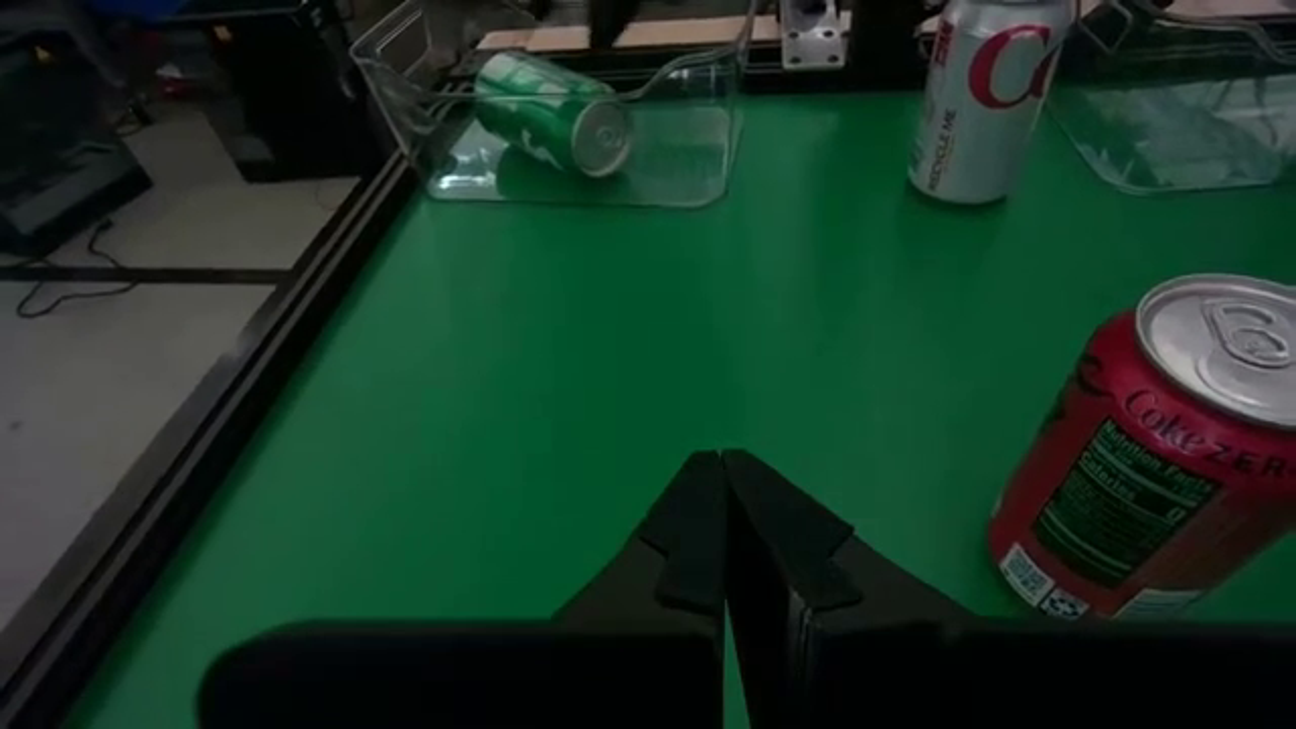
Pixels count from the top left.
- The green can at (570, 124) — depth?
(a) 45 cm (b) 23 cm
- a
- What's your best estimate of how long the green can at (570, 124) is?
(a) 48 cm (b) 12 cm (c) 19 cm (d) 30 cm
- b
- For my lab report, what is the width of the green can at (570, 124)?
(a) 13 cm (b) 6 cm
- b
